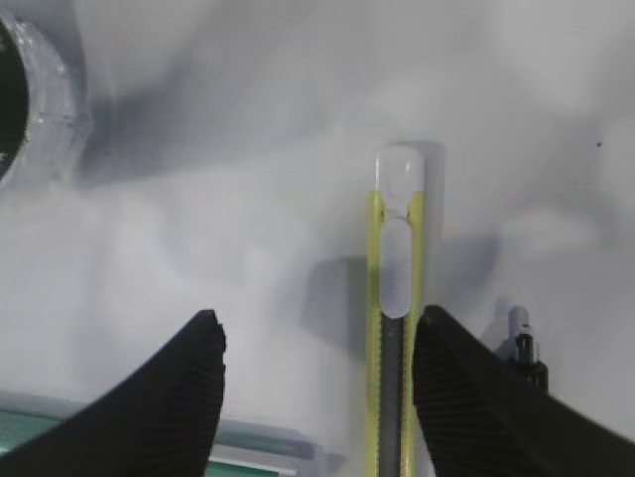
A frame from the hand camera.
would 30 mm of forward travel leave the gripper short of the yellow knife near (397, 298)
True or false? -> false
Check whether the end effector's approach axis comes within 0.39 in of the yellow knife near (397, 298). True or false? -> false
